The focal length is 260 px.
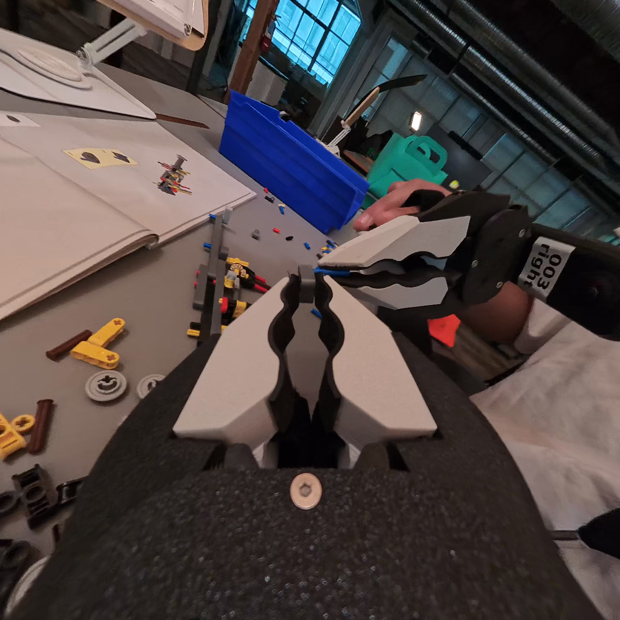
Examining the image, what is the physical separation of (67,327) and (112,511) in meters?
0.159

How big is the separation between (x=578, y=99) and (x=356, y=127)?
3.053 metres

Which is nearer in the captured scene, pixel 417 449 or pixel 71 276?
pixel 417 449

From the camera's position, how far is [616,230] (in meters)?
2.654

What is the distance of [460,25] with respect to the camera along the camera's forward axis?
3.877 m

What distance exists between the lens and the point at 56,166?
9.44 inches

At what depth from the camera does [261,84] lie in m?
4.319

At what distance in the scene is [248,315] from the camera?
0.344ft

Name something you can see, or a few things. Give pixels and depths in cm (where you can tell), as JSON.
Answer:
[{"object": "blue bin", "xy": [288, 161], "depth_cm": 47.2}, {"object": "blue pin", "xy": [336, 272]}, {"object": "open instruction booklet", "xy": [117, 201]}]

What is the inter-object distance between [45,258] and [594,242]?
344 millimetres

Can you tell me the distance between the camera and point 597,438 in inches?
7.39

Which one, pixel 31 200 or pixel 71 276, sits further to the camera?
pixel 31 200

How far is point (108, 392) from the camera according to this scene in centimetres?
14.4

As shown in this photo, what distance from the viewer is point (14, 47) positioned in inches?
13.07

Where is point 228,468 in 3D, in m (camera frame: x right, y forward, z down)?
(-0.018, 0.057, 0.035)

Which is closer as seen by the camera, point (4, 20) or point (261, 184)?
point (261, 184)

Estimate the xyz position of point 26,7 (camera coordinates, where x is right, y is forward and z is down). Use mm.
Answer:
(-2099, 1925, -2240)

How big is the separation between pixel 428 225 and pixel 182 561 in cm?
17.4
